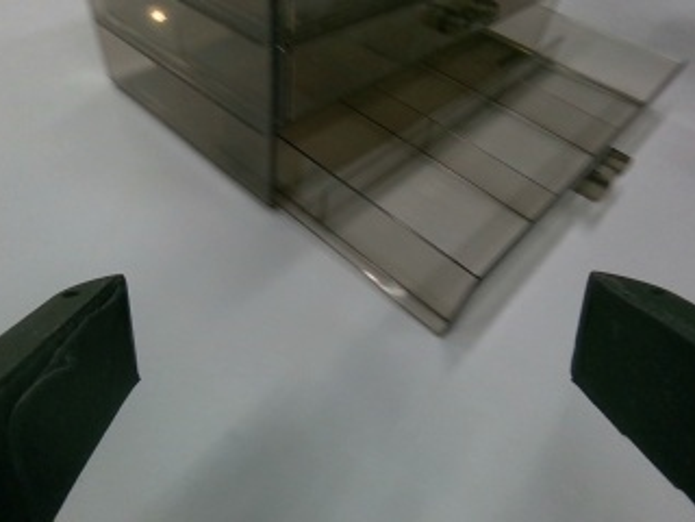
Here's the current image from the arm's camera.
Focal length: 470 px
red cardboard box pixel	red cardboard box not visible
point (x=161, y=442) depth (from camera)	12.9 cm
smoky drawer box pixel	(x=205, y=66)
